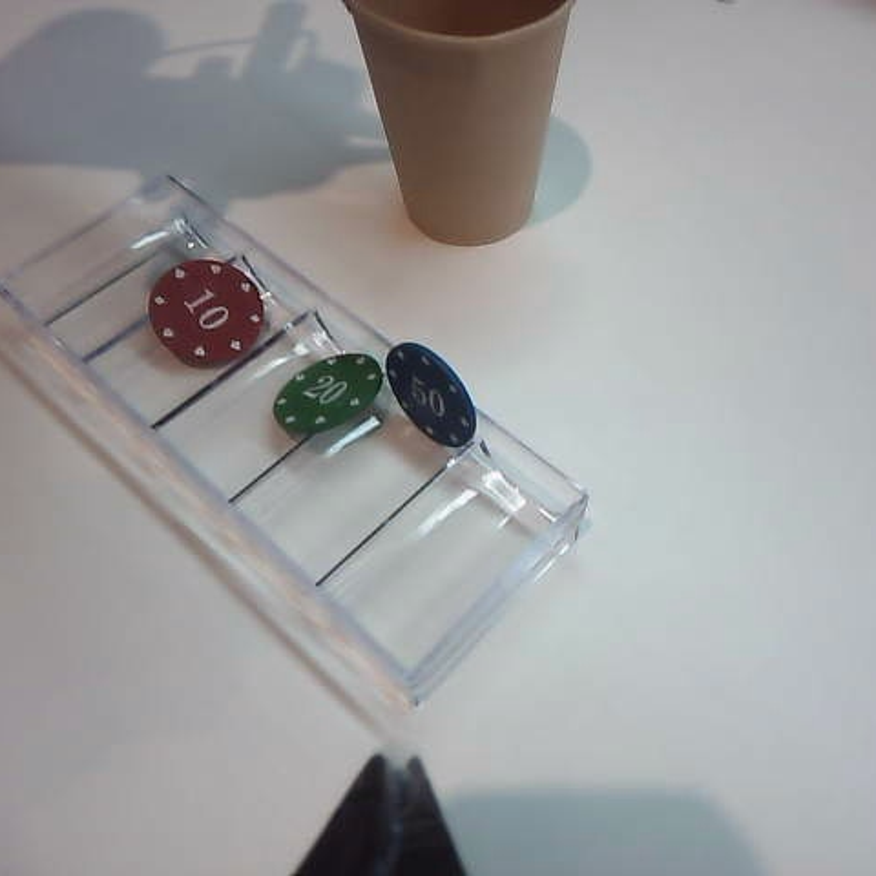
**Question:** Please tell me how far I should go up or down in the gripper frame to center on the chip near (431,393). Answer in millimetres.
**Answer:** Down by 43 mm

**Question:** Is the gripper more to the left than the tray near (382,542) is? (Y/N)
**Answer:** N

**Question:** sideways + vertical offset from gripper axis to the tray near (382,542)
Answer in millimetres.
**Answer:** Left by 22 mm / down by 84 mm

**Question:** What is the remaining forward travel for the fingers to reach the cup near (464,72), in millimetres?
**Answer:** Roughly 216 mm

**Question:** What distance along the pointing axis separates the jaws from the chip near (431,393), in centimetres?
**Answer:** Roughly 16.6 cm

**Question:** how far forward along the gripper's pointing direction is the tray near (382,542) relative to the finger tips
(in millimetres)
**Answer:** Roughly 142 mm

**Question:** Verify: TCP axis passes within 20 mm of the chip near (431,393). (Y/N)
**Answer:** N

